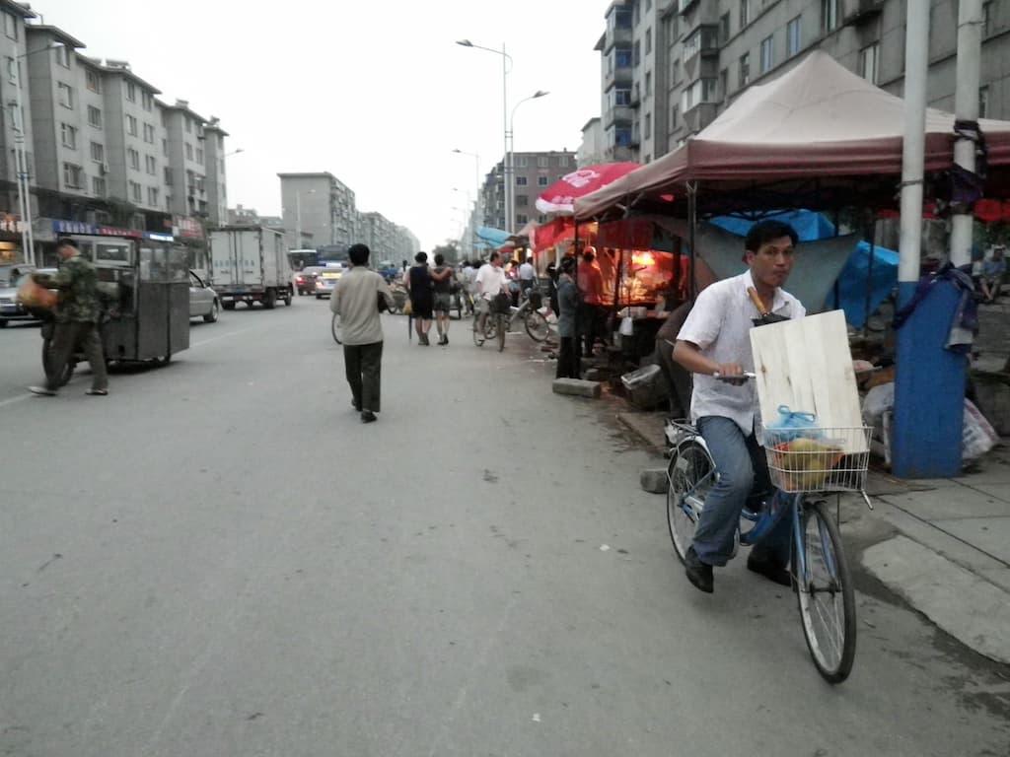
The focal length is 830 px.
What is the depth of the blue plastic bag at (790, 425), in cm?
309.4
